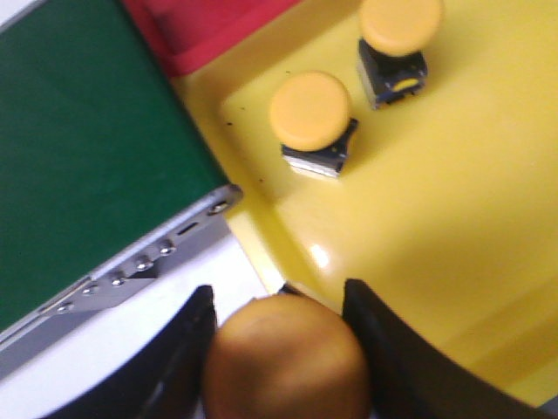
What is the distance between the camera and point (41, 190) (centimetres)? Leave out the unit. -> 22.1
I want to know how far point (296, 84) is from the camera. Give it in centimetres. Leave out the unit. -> 19.7
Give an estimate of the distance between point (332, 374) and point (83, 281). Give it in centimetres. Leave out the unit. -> 16.1
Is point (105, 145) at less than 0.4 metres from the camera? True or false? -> True
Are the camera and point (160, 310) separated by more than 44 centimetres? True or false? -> False
